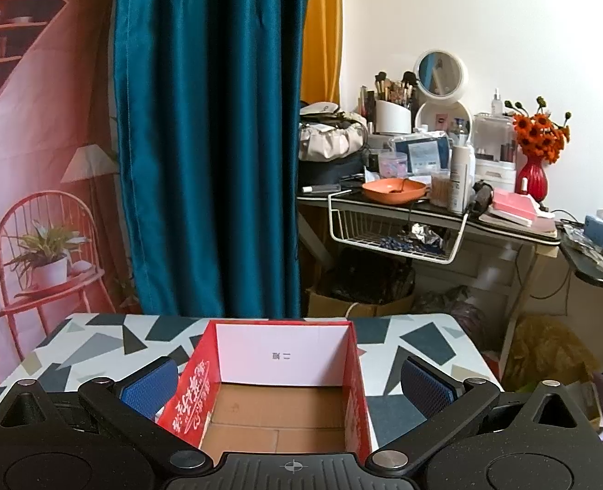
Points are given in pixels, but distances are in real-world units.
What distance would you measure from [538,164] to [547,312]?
0.56m

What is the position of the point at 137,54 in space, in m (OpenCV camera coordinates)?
(-0.326, -0.399, 0.568)

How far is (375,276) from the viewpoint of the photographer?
46.52 inches

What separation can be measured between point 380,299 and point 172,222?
72.2cm

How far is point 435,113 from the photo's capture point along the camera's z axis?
1.09 m

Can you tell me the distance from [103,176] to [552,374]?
172.2 centimetres

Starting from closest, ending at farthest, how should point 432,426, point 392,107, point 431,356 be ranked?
point 432,426, point 431,356, point 392,107

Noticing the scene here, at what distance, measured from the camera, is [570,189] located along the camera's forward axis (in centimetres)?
91.3

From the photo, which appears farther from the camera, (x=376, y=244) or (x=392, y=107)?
(x=392, y=107)

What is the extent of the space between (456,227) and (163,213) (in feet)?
2.15

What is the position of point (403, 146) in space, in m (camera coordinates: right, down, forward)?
(0.303, -0.298, 0.972)

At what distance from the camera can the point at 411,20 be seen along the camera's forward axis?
1029 millimetres

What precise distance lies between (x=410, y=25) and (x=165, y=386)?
1.35m

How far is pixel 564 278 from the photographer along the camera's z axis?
3.326 feet

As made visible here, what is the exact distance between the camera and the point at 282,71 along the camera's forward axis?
2.610 ft

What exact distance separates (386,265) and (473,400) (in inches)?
46.41

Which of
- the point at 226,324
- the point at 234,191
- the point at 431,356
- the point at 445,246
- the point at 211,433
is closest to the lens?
the point at 211,433

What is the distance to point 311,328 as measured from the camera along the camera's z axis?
20.42 inches

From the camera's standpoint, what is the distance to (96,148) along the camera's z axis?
3.489ft

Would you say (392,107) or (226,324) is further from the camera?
(392,107)

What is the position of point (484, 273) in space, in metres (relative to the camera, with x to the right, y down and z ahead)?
(0.713, 0.098, 1.207)

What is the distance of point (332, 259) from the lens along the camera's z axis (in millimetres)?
1328
